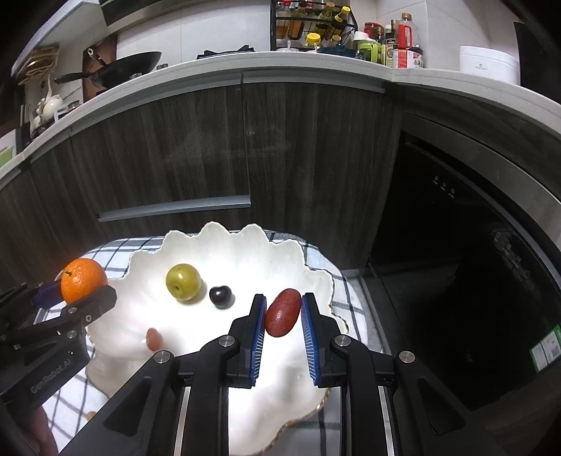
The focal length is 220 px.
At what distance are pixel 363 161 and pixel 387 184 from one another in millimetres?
98

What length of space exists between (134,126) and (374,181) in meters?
0.703

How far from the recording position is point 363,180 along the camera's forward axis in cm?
58.4

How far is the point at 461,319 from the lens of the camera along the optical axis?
0.298 meters

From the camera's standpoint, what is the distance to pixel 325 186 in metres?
0.595

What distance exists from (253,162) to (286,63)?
27.1 cm

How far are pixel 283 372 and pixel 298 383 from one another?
0.027 metres

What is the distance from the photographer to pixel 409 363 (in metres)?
0.056

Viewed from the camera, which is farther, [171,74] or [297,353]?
[171,74]

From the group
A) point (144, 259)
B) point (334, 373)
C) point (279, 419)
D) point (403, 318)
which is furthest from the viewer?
point (403, 318)

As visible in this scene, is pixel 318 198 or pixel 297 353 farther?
pixel 318 198

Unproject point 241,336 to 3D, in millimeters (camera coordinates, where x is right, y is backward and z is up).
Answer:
(-16, -78, -37)

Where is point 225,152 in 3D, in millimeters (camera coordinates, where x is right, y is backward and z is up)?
(-148, -508, 232)

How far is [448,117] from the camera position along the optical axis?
10.63 inches

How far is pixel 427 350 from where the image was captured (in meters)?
0.400

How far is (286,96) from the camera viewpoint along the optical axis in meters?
0.427

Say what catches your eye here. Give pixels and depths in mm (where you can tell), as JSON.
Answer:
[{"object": "reddish oval fruit", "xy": [282, 317], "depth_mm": 104}, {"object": "orange", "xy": [83, 279]}, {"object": "small red fruit", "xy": [154, 339], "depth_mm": 205}, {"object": "green fruit", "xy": [183, 281], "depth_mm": 245}]

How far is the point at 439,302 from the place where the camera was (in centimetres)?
37.5
